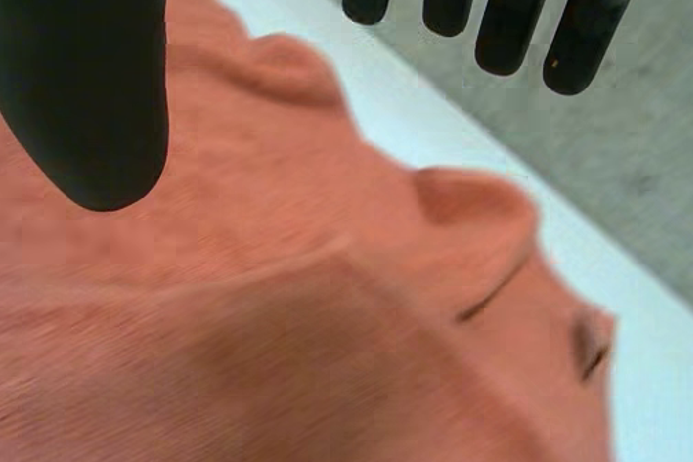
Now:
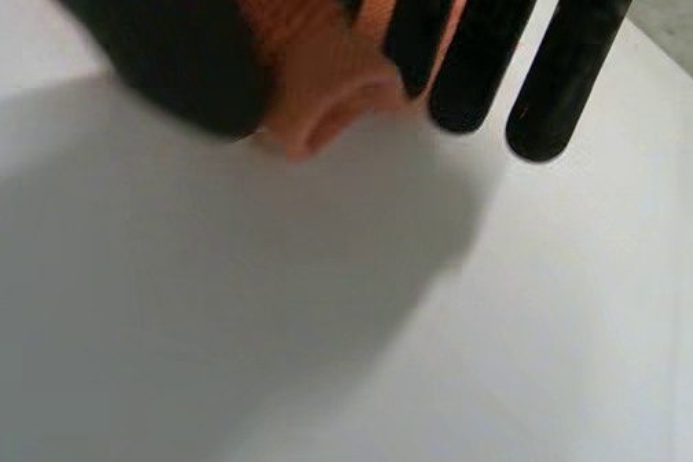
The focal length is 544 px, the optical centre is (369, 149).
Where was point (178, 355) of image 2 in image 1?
out of view
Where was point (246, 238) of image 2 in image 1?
out of view
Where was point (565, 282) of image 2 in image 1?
out of view
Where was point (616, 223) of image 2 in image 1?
out of view
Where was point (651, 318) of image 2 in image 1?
out of view
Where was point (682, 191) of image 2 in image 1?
out of view
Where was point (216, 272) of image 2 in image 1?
out of view
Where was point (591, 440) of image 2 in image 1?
out of view
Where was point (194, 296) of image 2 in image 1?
out of view
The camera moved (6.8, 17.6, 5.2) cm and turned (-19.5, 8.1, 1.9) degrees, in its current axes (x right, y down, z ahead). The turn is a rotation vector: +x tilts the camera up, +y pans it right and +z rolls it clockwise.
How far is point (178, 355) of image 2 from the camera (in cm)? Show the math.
In image 1: out of view, so can't triangulate
Depth by eye ≈ 10.1 cm
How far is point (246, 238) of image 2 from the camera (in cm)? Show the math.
In image 1: out of view, so can't triangulate
Depth by eye ≈ 12.1 cm
